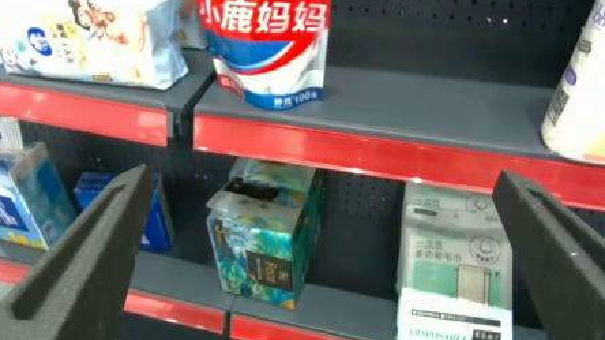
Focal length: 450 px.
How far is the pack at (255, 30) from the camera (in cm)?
46.5
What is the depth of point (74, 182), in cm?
91.5
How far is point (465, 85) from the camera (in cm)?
53.1
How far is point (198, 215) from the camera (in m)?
0.89
